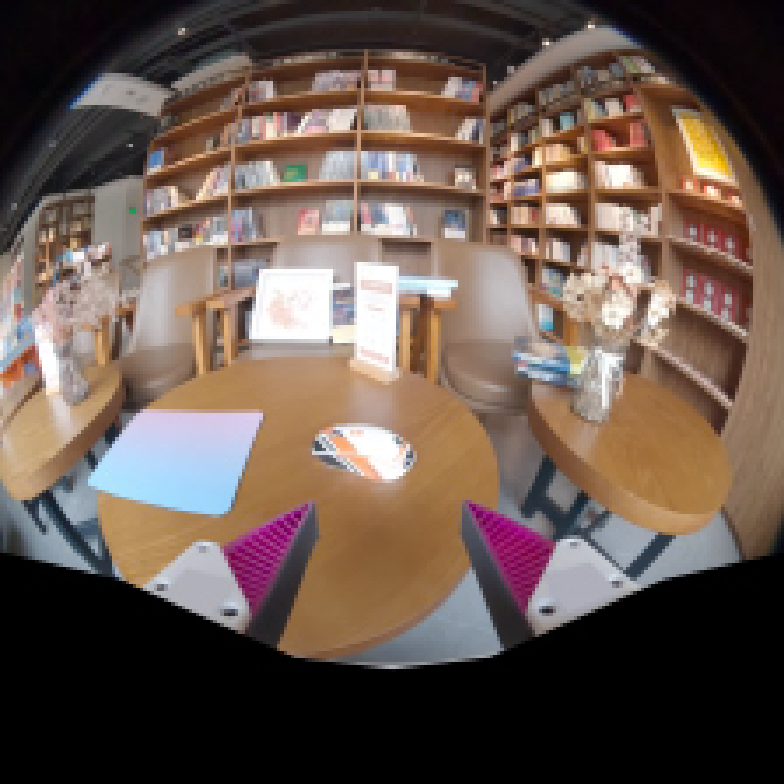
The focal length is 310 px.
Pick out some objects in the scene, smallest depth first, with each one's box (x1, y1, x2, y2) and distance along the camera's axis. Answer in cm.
white orange mouse pad: [312, 424, 416, 483], 35.4 cm
glass vase: [570, 336, 630, 424], 43.9 cm
white table sign: [350, 262, 399, 382], 52.6 cm
book: [511, 336, 588, 378], 64.9 cm
brown leather chair: [119, 248, 217, 406], 92.0 cm
white framed picture: [248, 270, 332, 343], 104.4 cm
brown leather chair: [210, 234, 382, 364], 109.3 cm
brown leather chair: [430, 238, 539, 413], 115.9 cm
book: [284, 164, 304, 182], 165.1 cm
book: [322, 200, 354, 234], 169.4 cm
book: [444, 210, 469, 238], 185.8 cm
book: [298, 206, 318, 234], 186.7 cm

